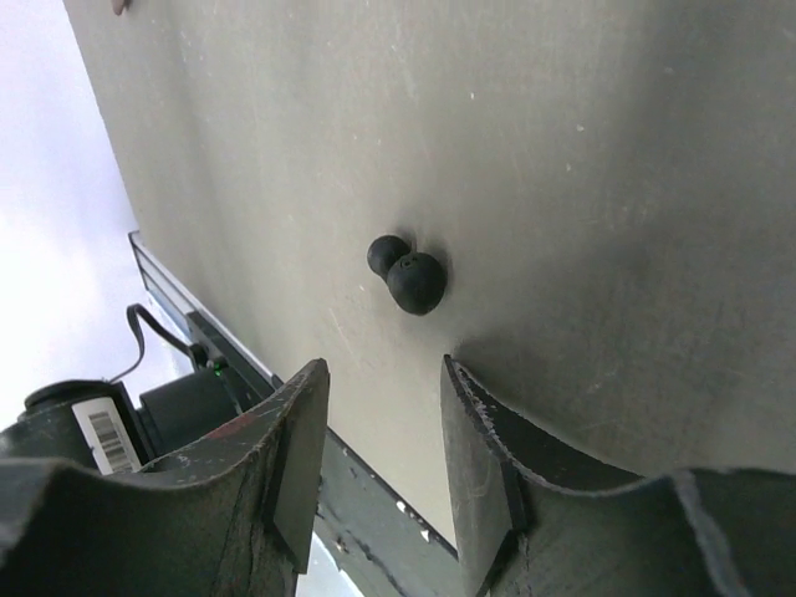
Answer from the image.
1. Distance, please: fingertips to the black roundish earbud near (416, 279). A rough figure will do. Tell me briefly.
0.03m in a straight line.
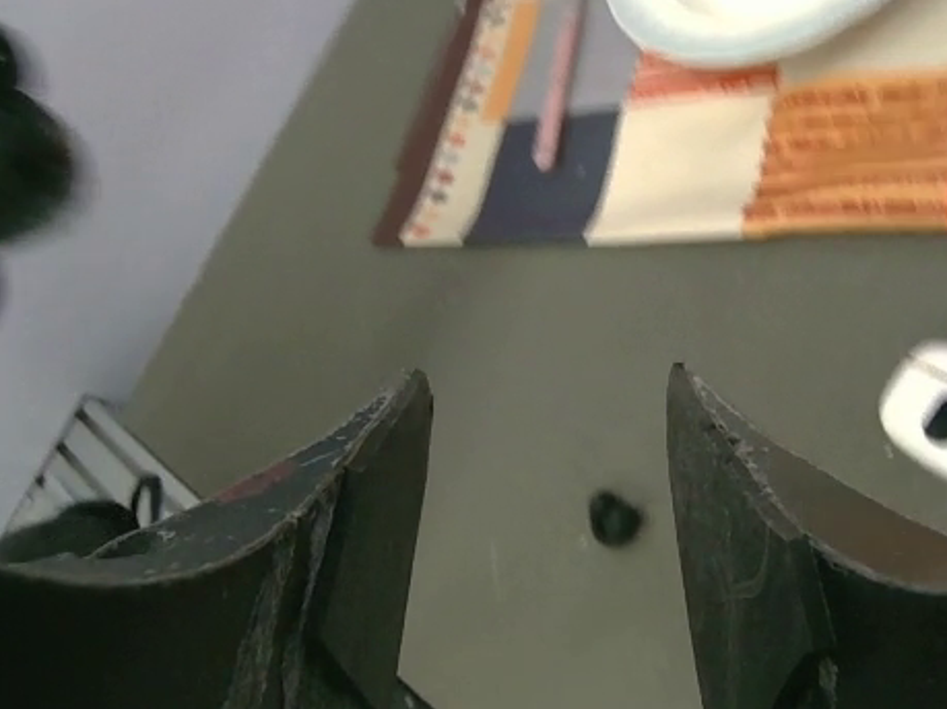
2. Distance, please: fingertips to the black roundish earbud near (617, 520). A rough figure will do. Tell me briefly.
0.23m in a straight line.
